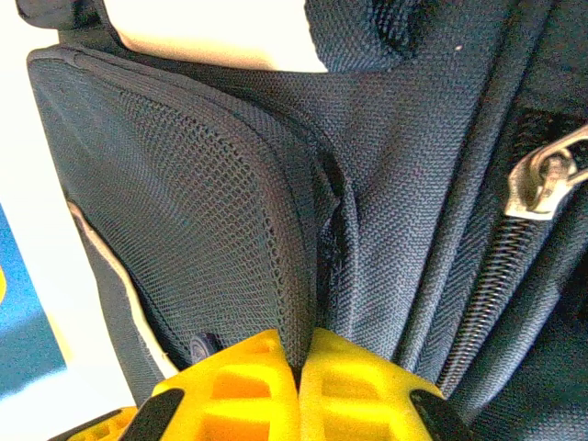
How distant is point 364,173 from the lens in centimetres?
9.5

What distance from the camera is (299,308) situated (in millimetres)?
79

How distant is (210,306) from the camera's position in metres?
0.14

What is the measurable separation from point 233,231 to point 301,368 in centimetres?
4.7

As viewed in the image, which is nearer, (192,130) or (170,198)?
(192,130)

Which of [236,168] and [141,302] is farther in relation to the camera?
[141,302]

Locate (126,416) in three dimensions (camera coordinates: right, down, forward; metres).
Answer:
(-0.093, 0.110, 0.201)

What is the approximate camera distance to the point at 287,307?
0.08 meters

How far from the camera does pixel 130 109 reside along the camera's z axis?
13.1 cm

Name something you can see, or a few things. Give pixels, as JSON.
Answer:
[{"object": "dark mesh pocket", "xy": [193, 211]}]

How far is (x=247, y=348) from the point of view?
0.08 meters

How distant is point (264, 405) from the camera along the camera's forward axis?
59mm

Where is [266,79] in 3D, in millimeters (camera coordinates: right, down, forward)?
(-7, -41, 104)

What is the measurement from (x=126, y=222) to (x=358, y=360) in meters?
0.14

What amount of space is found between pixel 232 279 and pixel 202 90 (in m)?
0.06

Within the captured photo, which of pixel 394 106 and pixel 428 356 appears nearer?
pixel 394 106

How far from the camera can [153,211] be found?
5.76 inches

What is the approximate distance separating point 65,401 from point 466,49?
2.502 feet
